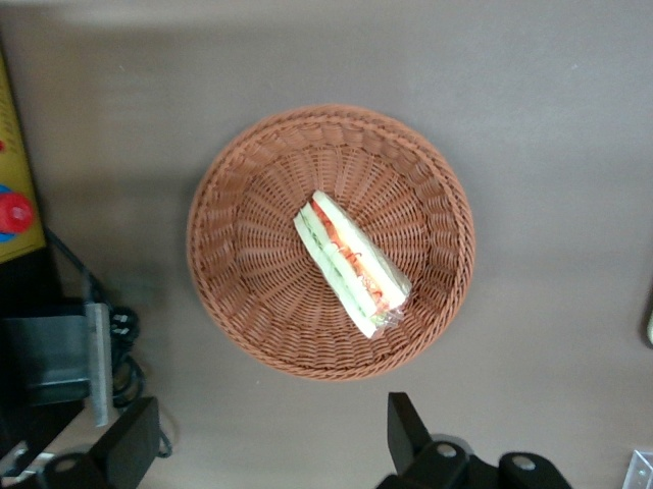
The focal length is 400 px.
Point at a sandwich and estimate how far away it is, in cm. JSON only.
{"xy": [353, 268], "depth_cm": 36.3}
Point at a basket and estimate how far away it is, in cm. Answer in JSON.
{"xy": [219, 296], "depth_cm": 43.6}
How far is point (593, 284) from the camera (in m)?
0.457
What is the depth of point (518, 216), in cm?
43.8
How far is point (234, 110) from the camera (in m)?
0.422
